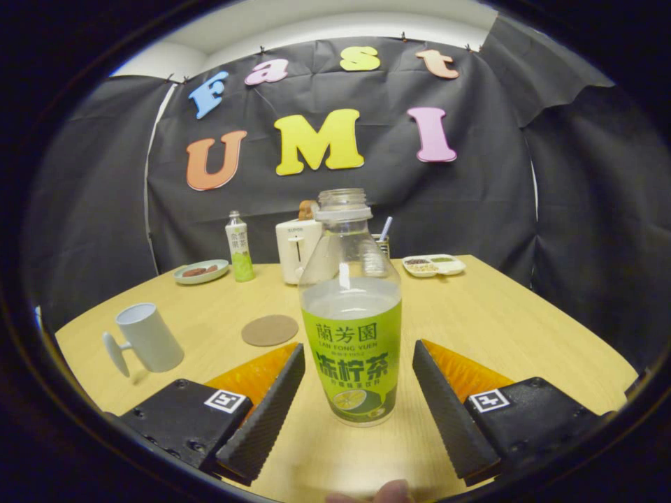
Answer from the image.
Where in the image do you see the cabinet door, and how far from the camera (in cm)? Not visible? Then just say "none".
none
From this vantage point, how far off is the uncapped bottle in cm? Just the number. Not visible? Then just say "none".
11.5
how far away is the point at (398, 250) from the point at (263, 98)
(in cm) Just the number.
95.6
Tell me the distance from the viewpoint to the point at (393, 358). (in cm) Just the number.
12.7
